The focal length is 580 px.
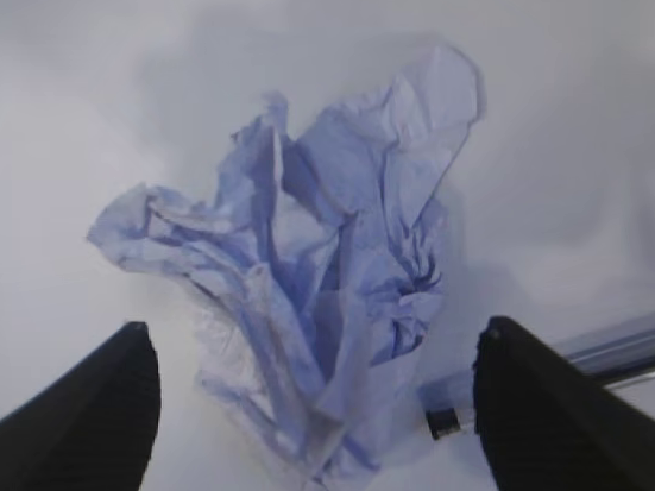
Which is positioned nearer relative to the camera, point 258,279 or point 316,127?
point 258,279

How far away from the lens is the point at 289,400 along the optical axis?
0.426 ft

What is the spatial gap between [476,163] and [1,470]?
0.136m

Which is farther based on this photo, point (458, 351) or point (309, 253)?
point (458, 351)

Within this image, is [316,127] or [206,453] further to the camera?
[206,453]

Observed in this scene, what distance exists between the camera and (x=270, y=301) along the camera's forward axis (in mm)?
124

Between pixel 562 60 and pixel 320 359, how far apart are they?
106mm

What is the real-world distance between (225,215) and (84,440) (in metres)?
0.053

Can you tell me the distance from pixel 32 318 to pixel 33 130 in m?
0.060

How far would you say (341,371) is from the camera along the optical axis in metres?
0.124

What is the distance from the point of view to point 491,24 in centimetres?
15.9

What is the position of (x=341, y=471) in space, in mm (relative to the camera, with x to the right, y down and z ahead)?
(4, 58, 155)

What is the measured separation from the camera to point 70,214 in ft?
0.593

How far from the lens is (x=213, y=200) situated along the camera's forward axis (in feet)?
0.405

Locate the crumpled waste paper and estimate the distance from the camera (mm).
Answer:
(316, 296), 125 mm

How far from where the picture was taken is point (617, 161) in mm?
163

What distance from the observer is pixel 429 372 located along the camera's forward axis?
18.1 centimetres

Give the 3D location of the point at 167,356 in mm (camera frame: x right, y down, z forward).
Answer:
(-51, 35, 187)
